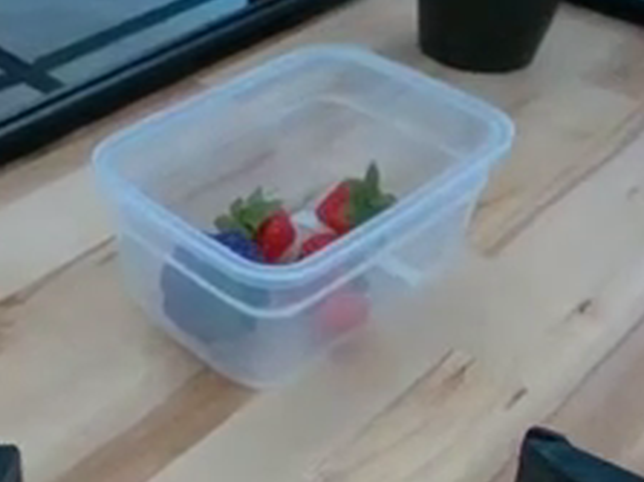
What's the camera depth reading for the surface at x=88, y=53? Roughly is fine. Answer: 248 centimeters.
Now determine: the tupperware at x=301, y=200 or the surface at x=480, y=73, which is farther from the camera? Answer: The surface at x=480, y=73.
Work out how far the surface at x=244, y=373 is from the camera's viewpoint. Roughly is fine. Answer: 41 centimeters.
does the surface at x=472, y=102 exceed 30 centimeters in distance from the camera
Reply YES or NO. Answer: YES.
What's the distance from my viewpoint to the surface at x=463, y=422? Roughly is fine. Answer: 41 centimeters.
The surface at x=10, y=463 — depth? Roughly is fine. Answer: 10 centimeters.
